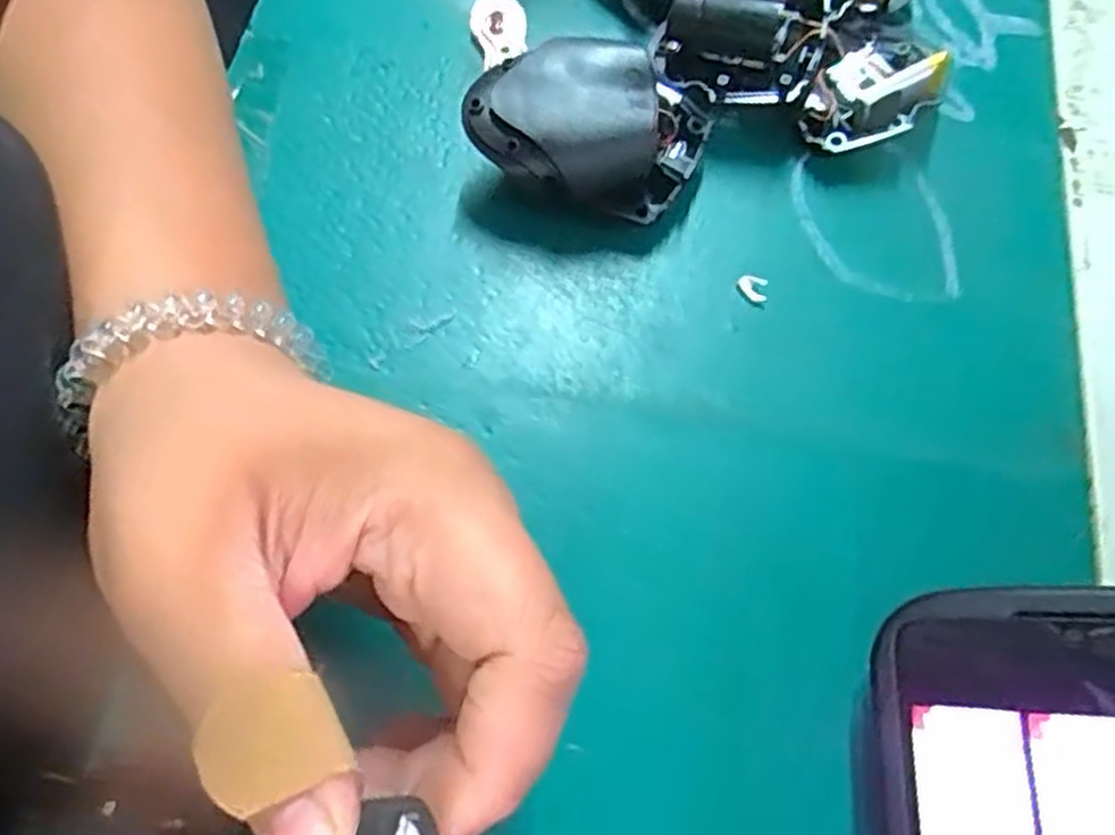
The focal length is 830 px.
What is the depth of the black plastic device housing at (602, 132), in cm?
27.0
